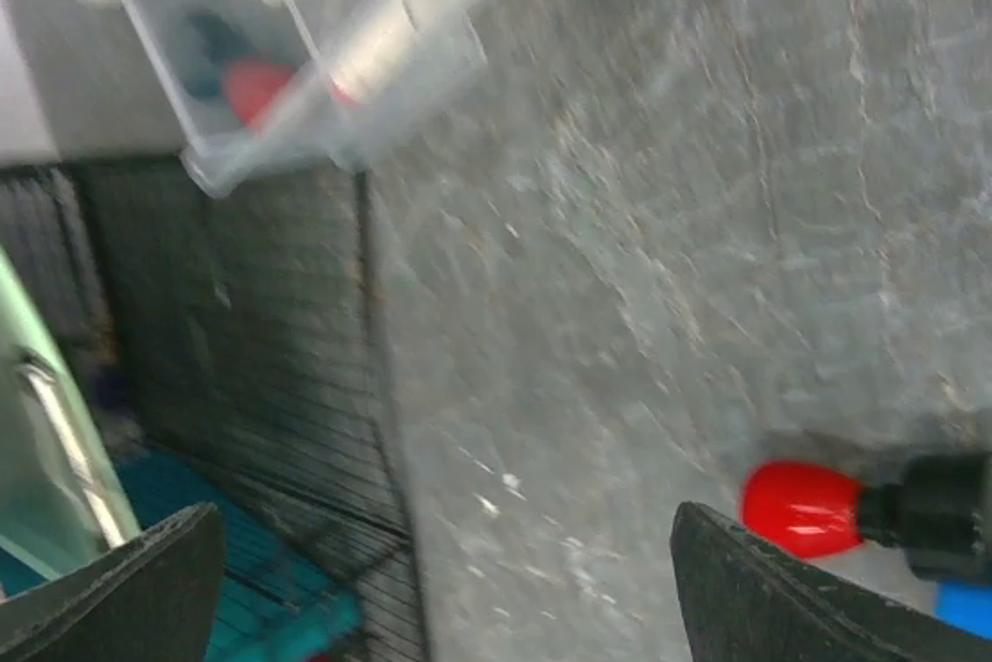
1. Relative to the gripper, how far over to the left or right is the red-tipped tube at <922, 530> (centimeters)? Reply in plain English.
About 14 cm right, I think.
2. Compute the depth of the red-tipped tube at <922, 530> in camera coordinates. In centimeters, please. Reply in plain English.
About 23 cm from the camera.
